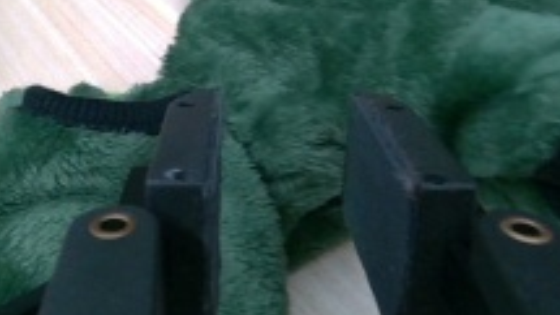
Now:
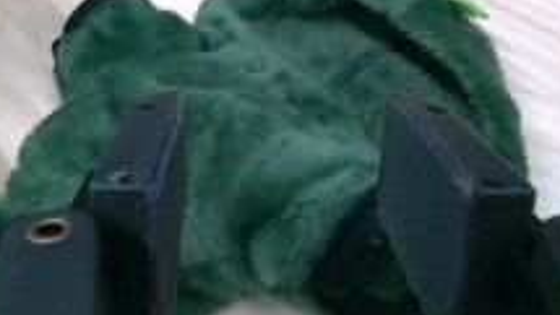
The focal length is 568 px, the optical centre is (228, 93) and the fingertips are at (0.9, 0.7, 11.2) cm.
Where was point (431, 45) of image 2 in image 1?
out of view
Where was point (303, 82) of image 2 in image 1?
out of view
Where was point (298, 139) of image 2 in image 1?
[518, 14]
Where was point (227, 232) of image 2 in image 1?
[434, 115]
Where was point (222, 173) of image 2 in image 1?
[428, 47]
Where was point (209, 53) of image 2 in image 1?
out of view
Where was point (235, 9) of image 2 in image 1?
out of view
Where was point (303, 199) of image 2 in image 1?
[541, 72]
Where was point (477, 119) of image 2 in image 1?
out of view
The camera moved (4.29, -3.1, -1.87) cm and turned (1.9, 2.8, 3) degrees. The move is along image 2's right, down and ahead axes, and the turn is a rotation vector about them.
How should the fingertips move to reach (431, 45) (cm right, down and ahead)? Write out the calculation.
In image 1: out of view, so can't triangulate
Estimated depth: about 18.6 cm
Right of the camera = (x - centre x) * depth / focal length = (431 - 228) * 18.6 / 568 = 6.6 cm
Down from the camera = (y - centre y) * depth / focal length = (45 - 93) * 18.6 / 568 = -1.6 cm
From the fingertips = (right, down, depth) - fingertips = (6.6, -1.6, 18.6) - (0.9, 0.7, 11.2) = (5.7, -2.3, 7.4) cm
Between the fingers? no
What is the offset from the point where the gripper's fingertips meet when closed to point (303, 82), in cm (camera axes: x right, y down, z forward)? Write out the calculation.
In image 1: out of view, so can't triangulate
Estimated depth: about 20.6 cm
Right of the camera = (x - centre x) * depth / focal length = (303 - 228) * 20.6 / 568 = 2.7 cm
Down from the camera = (y - centre y) * depth / focal length = (82 - 93) * 20.6 / 568 = -0.4 cm
From the fingertips = (right, down, depth) - fingertips = (2.7, -0.4, 20.6) - (0.9, 0.7, 11.2) = (1.8, -1.1, 9.4) cm
Between the fingers? no
